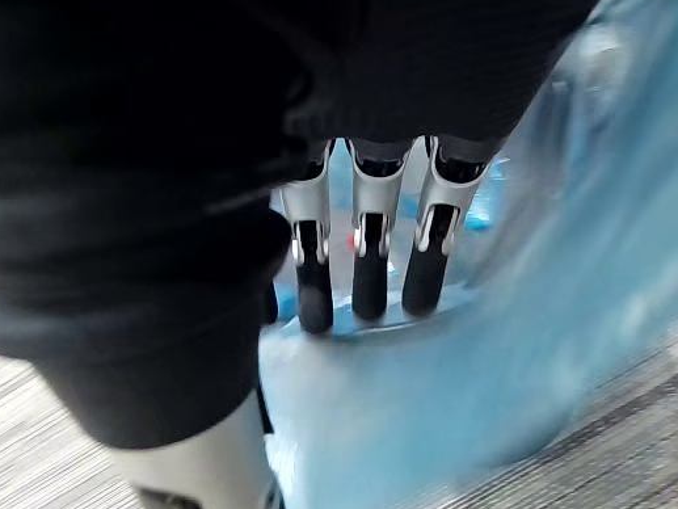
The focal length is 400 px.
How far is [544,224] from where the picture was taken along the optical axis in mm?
236

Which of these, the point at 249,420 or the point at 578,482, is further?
the point at 578,482

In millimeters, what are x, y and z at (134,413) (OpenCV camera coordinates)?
(-32, 25, 62)

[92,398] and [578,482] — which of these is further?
[578,482]

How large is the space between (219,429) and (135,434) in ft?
0.042

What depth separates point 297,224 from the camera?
13.9cm

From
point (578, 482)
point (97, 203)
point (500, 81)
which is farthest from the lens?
point (578, 482)

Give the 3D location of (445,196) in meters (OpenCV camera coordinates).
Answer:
(0.034, -0.018, 0.127)

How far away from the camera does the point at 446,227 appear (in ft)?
0.451

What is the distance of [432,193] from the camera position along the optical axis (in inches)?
5.05

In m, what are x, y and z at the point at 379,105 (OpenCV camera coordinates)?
(0.007, -0.027, 0.074)

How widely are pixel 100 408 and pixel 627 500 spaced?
1.144ft

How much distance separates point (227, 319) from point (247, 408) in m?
0.021

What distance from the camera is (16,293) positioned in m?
0.054

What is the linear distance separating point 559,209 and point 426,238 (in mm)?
135

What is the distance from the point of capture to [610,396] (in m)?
0.305

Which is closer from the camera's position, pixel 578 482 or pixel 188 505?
pixel 188 505

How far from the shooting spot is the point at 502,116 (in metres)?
0.078

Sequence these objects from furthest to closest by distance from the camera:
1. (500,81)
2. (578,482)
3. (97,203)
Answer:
(578,482) → (500,81) → (97,203)

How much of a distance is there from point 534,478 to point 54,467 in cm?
54.3

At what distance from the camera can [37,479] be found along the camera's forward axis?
0.478m

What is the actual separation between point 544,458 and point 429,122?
315 mm

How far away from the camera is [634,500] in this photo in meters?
0.260
